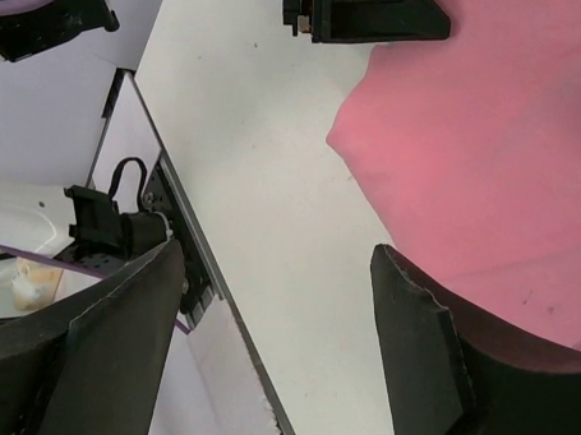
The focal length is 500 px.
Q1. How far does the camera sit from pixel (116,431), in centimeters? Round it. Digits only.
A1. 10

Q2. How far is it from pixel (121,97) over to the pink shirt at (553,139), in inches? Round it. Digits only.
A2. 27

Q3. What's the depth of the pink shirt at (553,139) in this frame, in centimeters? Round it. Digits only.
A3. 26

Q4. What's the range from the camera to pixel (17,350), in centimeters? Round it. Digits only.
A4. 7

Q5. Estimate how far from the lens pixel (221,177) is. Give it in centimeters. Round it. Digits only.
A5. 56

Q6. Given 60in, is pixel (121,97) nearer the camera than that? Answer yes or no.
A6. Yes.

